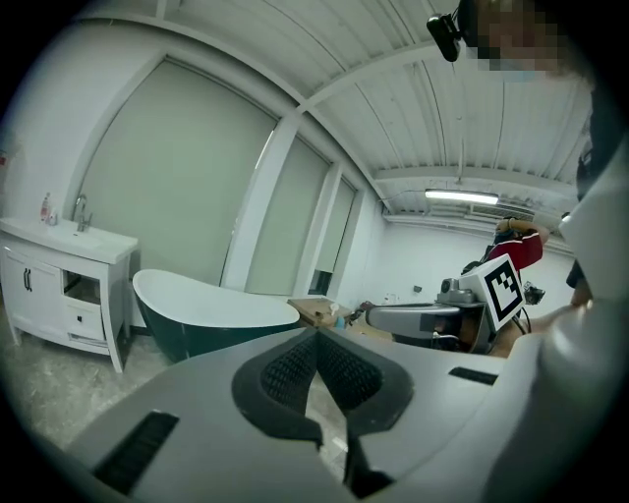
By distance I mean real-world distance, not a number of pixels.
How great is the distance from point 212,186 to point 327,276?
90.35 inches

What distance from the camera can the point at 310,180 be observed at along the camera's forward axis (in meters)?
1.96

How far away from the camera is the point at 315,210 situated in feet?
7.01

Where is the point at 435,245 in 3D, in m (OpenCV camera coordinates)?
(2.817, -0.172, 2.867)

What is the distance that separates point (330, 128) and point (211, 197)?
1.64 meters

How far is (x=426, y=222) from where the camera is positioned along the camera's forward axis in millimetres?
2778

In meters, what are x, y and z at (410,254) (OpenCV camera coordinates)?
(2.306, 0.058, 3.191)

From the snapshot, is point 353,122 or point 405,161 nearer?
point 353,122

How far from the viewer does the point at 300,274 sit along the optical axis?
2.08 metres

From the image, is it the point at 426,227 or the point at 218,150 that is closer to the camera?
the point at 218,150

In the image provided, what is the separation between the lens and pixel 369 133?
166.7 cm

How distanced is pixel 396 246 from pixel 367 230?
3.637 feet

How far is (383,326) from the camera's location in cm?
15.1

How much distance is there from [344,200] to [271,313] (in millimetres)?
2260

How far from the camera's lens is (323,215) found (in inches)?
80.67

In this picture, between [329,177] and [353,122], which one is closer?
[353,122]

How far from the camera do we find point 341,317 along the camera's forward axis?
1487mm
